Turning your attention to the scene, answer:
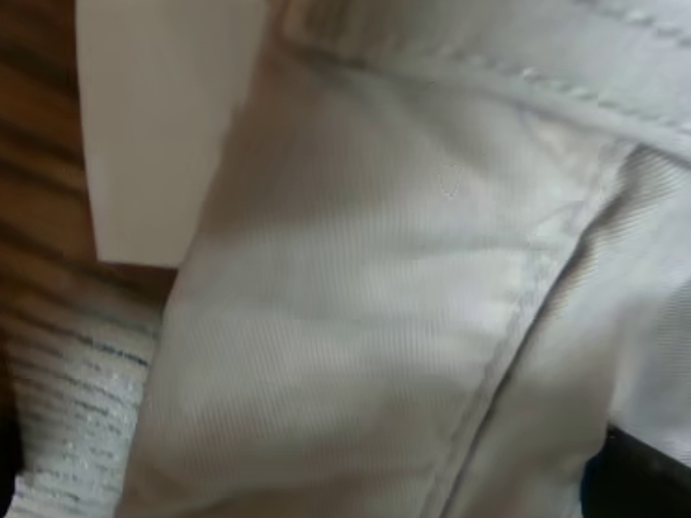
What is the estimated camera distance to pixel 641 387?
0.101 metres

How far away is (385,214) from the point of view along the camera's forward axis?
0.269 ft

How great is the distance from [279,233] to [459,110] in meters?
0.029

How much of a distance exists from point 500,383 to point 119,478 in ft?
0.212

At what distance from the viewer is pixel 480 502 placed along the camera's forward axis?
0.340 feet

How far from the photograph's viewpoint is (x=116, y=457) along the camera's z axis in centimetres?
9.9

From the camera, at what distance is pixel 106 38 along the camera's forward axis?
7.6cm

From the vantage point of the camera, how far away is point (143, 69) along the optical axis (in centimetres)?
7.8

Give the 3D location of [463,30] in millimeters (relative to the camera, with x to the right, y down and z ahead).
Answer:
(15, -29, 77)

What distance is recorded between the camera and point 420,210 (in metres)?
0.082

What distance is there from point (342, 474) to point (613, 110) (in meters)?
0.067

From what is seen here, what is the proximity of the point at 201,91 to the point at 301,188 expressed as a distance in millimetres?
19

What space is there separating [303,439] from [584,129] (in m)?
0.061

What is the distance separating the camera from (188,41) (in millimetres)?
77

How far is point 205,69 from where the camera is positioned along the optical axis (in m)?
0.079

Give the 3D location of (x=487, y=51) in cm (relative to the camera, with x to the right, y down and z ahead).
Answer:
(1.8, -2.7, 7.8)

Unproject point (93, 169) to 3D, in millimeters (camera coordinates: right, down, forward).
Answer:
(-35, -12, 82)
